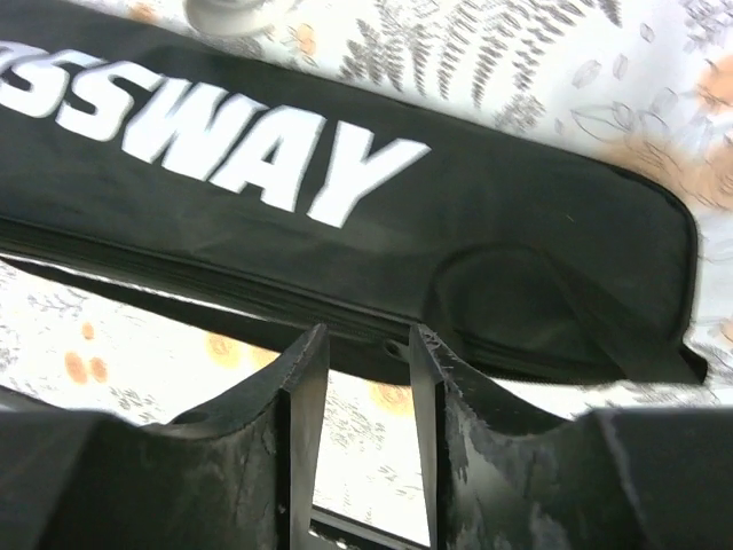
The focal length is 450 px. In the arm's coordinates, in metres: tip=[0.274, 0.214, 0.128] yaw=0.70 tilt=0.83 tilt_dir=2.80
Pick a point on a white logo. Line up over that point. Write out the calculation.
White logo: pixel (191, 123)
Spot straight below the gripper: (416, 310)
Gap right in the image: about -0.126 m
Gap up in the image: about 0.084 m
Image right, in the arm's axes = (cos(yaw), sin(yaw)) = (cos(0.70), sin(0.70)) = (0.765, 0.644)
Image up, in the arm's axes = (-sin(yaw), cos(yaw)) = (-0.644, 0.765)
Move = gap right * image right + gap up * image up = -0.126 * (0.765, 0.644) + 0.084 * (-0.644, 0.765) = (-0.150, -0.017) m
Target = tip + move = (0.274, 0.214) + (-0.150, -0.017) = (0.124, 0.197) m
Length of the move = sqrt((-0.150)^2 + (-0.017)^2) = 0.151 m
Lined up before moving (within 0.02 m)? 0.151 >= 0.02, so no
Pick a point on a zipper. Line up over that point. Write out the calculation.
Zipper: pixel (172, 275)
Spot straight below the gripper: (416, 310)
Gap right in the image: about -0.129 m
Gap up in the image: about 0.007 m
Image right, in the arm's axes = (cos(yaw), sin(yaw)) = (cos(0.70), sin(0.70)) = (0.765, 0.644)
Image up, in the arm's axes = (-sin(yaw), cos(yaw)) = (-0.644, 0.765)
Move = gap right * image right + gap up * image up = -0.129 * (0.765, 0.644) + 0.007 * (-0.644, 0.765) = (-0.103, -0.078) m
Target = tip + move = (0.274, 0.214) + (-0.103, -0.078) = (0.171, 0.136) m
Length of the move = sqrt((-0.103)^2 + (-0.078)^2) = 0.129 m
Lined up before moving (within 0.02 m)? 0.129 >= 0.02, so no
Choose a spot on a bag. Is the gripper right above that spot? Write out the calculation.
Bag: pixel (293, 199)
Spot straight below the gripper: (416, 310)
Gap right in the image: about -0.066 m
Gap up in the image: about 0.045 m
Image right, in the arm's axes = (cos(yaw), sin(yaw)) = (cos(0.70), sin(0.70)) = (0.765, 0.644)
Image up, in the arm's axes = (-sin(yaw), cos(yaw)) = (-0.644, 0.765)
Move = gap right * image right + gap up * image up = -0.066 * (0.765, 0.644) + 0.045 * (-0.644, 0.765) = (-0.079, -0.008) m
Target = tip + move = (0.274, 0.214) + (-0.079, -0.008) = (0.195, 0.206) m
Length of the move = sqrt((-0.079)^2 + (-0.008)^2) = 0.079 m
Lined up (within 0.02 m)? 0.079 >= 0.02, so no
